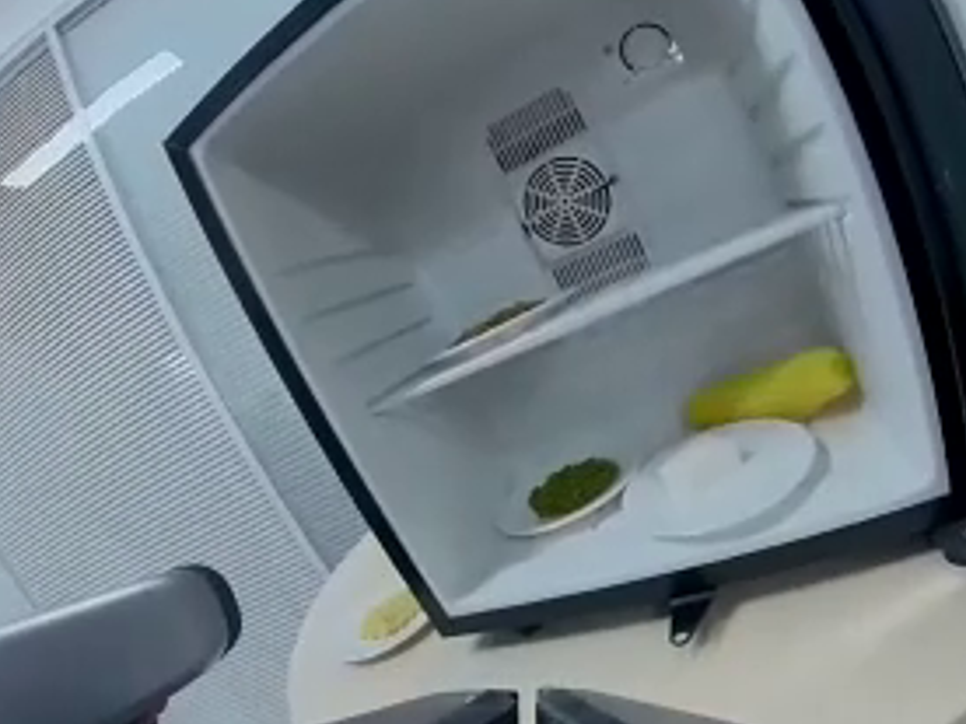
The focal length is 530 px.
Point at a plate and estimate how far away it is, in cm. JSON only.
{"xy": [726, 480], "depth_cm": 38.7}
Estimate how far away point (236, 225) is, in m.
0.337
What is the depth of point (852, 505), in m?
0.302
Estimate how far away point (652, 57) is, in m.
0.387
